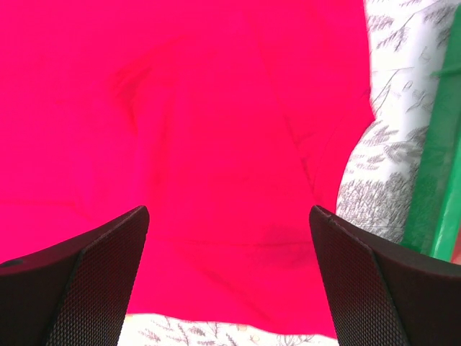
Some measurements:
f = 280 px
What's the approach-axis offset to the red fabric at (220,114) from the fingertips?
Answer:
The red fabric at (220,114) is 98 mm ahead.
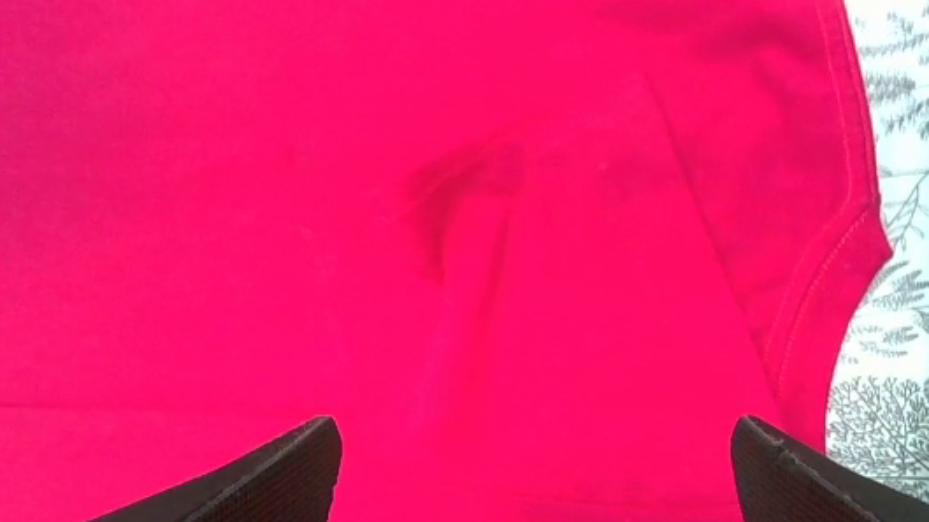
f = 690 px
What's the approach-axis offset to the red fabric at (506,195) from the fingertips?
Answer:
The red fabric at (506,195) is 163 mm ahead.
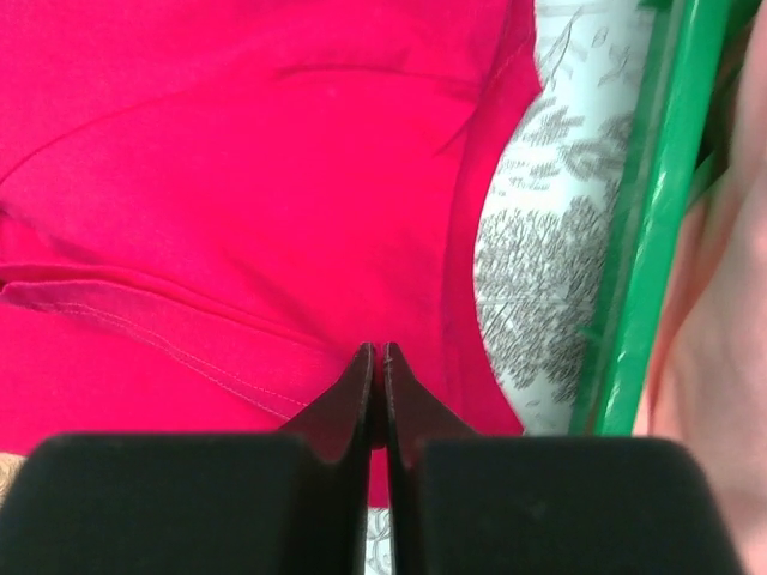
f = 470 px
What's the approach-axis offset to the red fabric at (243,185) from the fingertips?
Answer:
The red fabric at (243,185) is 87 mm ahead.
